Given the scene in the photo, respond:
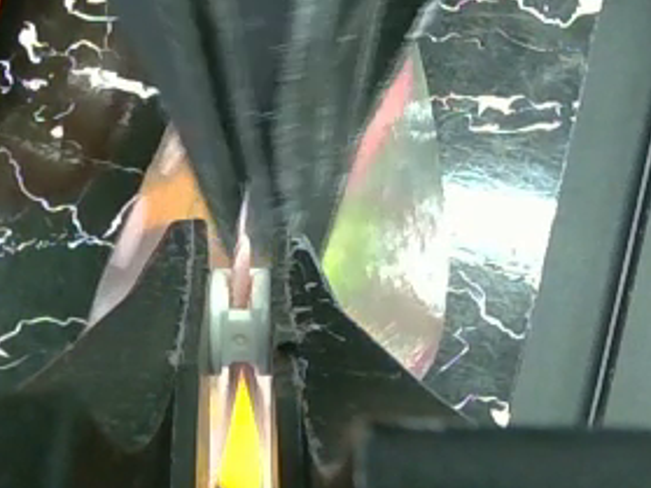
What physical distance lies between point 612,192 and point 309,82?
34.4cm

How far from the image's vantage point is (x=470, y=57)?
456 mm

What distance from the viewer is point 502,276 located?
45.0cm

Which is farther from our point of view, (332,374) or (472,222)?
(472,222)

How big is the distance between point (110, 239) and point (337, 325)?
0.38m

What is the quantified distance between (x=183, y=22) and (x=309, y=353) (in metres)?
0.06

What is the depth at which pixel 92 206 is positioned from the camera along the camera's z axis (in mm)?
470

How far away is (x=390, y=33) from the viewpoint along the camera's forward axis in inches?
6.39

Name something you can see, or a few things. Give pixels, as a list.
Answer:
- bag (383, 208)

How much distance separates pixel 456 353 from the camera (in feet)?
1.48

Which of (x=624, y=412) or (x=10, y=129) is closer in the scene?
(x=624, y=412)

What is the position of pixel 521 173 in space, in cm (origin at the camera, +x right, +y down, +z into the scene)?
(9.5, -3.5, 45.1)

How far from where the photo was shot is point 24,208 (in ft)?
1.55

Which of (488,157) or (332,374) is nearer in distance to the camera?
(332,374)

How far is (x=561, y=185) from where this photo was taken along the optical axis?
1.490ft

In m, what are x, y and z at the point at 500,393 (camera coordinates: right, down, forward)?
(0.082, 0.069, 0.447)

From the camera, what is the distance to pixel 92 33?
474mm

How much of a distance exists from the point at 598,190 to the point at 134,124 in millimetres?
236
